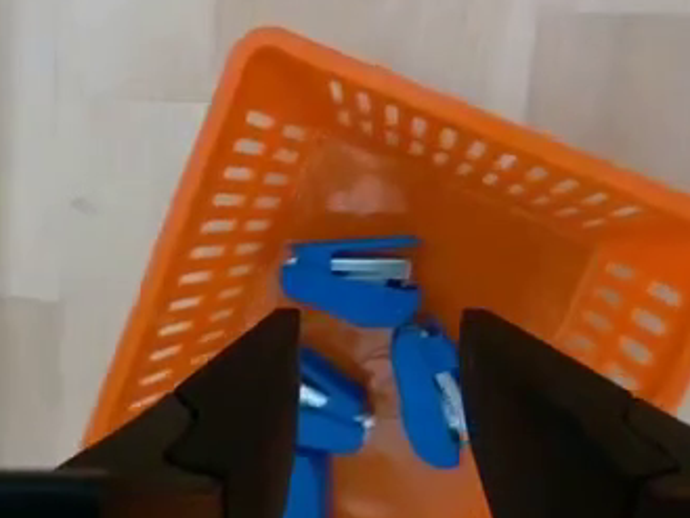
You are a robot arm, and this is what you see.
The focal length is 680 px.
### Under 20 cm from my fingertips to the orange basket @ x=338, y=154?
Yes

